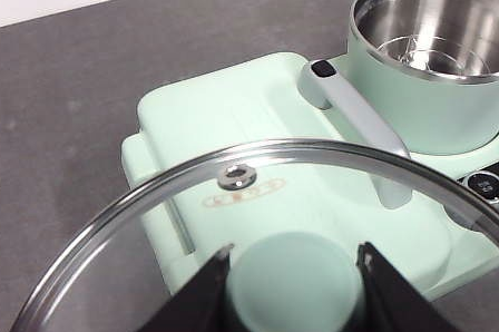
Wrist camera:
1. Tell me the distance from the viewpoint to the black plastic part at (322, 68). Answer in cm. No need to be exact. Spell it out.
Forty centimetres.
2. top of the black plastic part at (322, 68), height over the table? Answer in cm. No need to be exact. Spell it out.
Thirteen centimetres.
